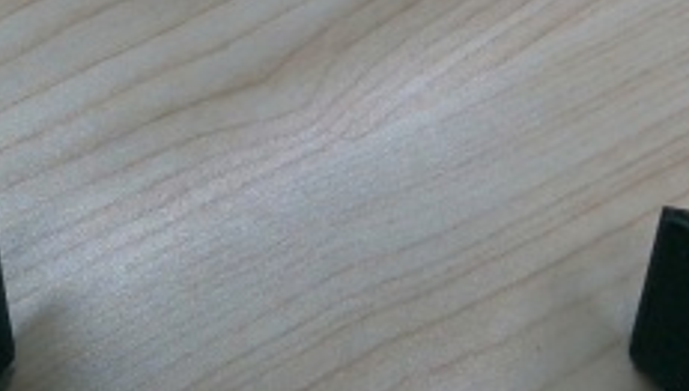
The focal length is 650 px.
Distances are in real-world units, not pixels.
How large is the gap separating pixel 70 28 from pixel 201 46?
0.094 feet

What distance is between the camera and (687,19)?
0.157m

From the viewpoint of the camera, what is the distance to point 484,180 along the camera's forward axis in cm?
14.1

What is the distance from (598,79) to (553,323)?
0.179 feet

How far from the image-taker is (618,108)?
0.147 meters

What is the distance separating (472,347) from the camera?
0.126m

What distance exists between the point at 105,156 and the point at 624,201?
10.8 centimetres

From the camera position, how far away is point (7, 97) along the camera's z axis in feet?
0.421

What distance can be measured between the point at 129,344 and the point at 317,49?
7.3 cm

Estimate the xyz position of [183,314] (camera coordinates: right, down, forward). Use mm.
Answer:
(-31, 23, 121)

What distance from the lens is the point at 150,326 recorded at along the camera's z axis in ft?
0.390

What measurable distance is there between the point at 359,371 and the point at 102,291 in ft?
0.169

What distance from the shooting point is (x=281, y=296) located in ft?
0.411

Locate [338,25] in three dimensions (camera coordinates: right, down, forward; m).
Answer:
(-0.002, -0.037, 0.144)

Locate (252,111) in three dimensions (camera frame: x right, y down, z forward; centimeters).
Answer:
(-2.0, -1.8, 13.6)

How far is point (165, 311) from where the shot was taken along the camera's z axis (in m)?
0.120

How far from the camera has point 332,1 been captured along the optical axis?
0.481 ft

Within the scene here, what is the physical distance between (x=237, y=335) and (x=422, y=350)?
0.116ft
